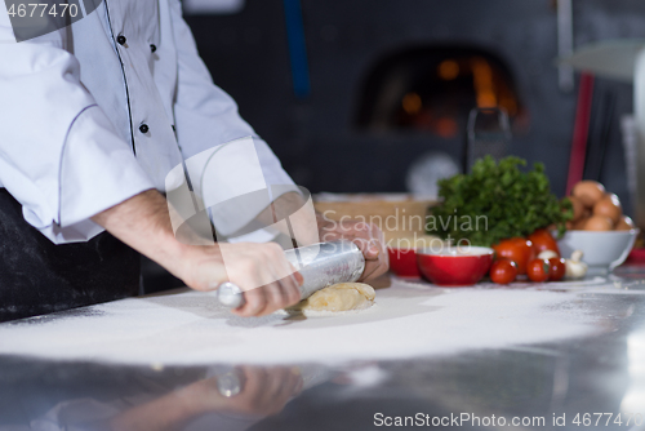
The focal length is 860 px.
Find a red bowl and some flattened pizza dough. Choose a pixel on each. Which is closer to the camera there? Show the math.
Red bowl: at (454, 265), depth ≈ 149.9 cm
Flattened pizza dough: at (339, 298), depth ≈ 126.9 cm
Depths: 126.9 < 149.9
Answer: flattened pizza dough
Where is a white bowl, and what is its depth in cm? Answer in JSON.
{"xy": [599, 248], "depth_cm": 163.8}
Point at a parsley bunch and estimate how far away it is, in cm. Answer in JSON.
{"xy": [497, 203], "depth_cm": 163.1}
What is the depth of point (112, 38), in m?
1.384
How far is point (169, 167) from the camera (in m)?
1.486
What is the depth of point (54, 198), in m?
1.168
